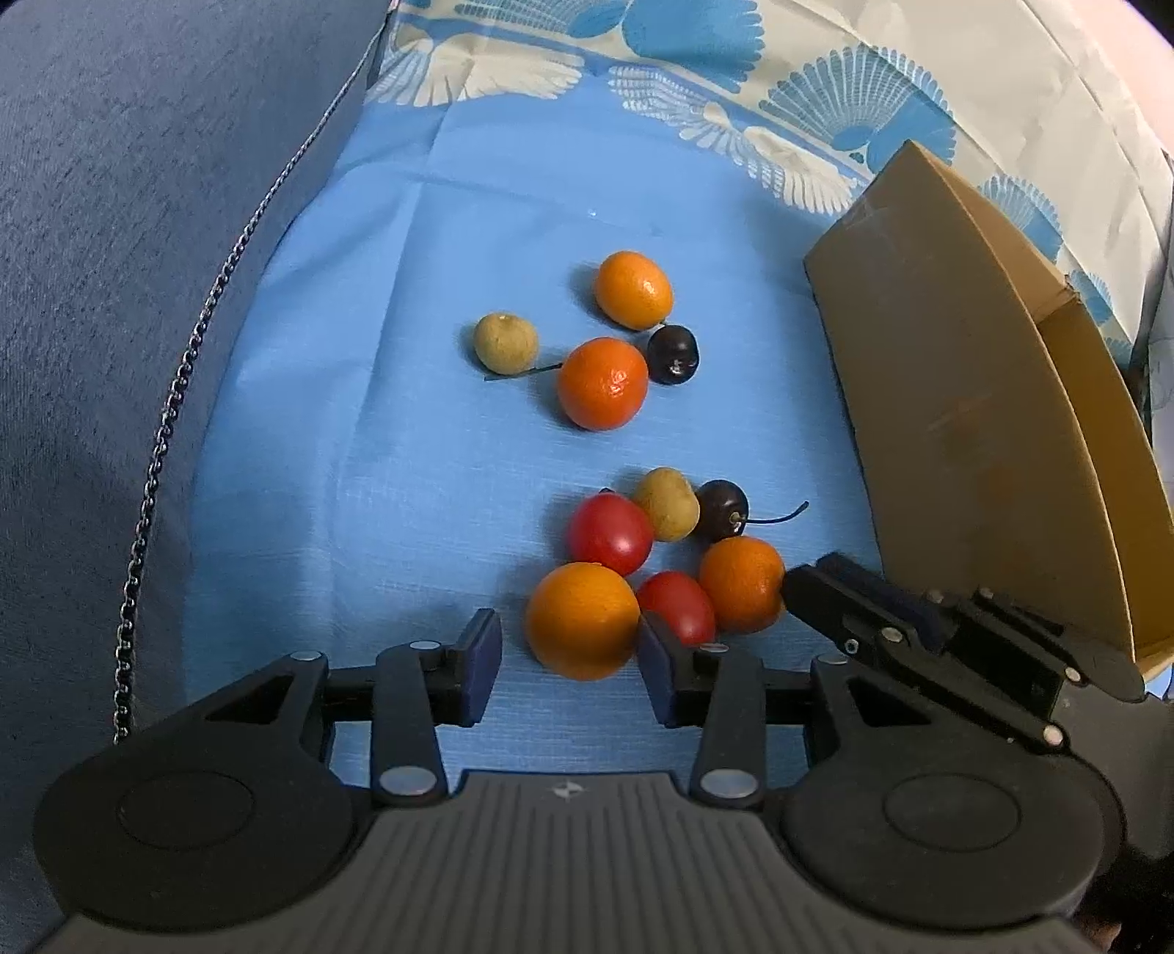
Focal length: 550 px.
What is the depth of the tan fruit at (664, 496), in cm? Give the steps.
Physical size ~ 2.9 cm
Edge pixels: (649, 471), (687, 536)
Apparent size = sqrt((687 - 649)**2 + (536 - 471)**2) = 75 px
Distance = focal length * physical size / apparent size = 550 * 2.9 / 75 = 21.3 cm
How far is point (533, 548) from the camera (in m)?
0.202
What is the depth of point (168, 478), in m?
0.142
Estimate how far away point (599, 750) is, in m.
0.179
